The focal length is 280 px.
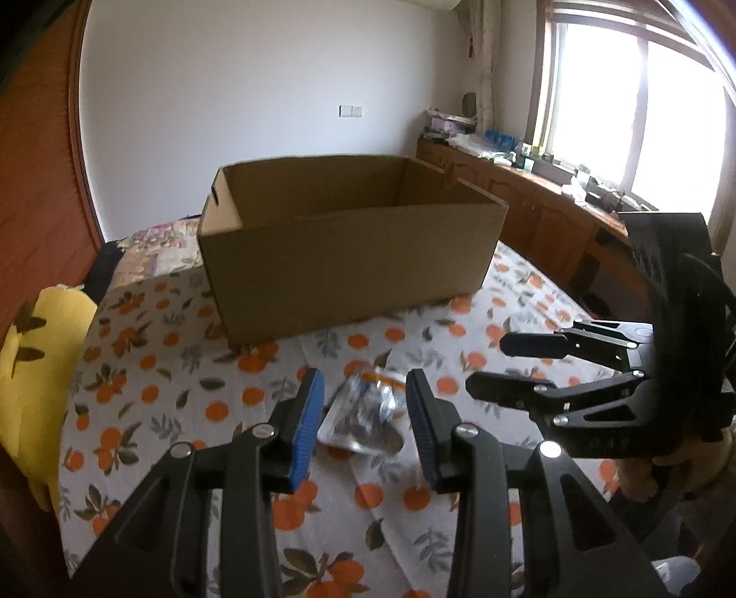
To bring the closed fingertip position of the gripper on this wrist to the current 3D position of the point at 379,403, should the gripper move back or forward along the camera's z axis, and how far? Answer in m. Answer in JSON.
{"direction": "forward", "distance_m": 0.071}

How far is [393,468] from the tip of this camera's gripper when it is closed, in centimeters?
9.7

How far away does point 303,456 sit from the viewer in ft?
0.260

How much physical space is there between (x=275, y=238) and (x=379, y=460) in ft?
0.582

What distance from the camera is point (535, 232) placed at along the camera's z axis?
1.300 meters

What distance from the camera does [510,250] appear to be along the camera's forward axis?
0.460 metres

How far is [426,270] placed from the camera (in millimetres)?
282

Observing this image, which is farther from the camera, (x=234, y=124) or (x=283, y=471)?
(x=234, y=124)

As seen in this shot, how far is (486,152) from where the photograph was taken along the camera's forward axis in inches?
58.59

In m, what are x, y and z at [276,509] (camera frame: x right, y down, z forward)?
(-0.060, 0.137, 0.146)

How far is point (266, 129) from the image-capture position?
1.529 meters

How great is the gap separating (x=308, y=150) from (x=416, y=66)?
108.9 cm

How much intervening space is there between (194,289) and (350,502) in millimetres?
302

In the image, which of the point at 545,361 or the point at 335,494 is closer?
the point at 335,494

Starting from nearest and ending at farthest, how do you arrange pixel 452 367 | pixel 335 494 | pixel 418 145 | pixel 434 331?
pixel 335 494, pixel 452 367, pixel 434 331, pixel 418 145

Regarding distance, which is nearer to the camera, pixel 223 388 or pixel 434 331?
pixel 223 388

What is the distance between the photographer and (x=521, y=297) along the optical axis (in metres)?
0.351

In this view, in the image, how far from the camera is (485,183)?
152.8cm

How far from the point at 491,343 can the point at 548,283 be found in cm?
20.8

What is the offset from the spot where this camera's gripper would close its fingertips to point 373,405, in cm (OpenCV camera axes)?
(0.5, 4.0, 7.1)

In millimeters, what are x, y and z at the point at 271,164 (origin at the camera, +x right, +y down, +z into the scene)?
(-136, -202, 354)

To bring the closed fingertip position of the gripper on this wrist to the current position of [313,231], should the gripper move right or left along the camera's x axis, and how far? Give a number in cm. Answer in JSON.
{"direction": "left", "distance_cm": 3.9}

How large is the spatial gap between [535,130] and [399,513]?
2118 mm

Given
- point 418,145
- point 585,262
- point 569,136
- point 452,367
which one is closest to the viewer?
point 452,367

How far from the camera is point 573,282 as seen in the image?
116.0 cm

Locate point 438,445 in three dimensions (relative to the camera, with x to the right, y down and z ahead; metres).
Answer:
(0.021, 0.041, 0.074)

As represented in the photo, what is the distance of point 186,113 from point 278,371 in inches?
75.80
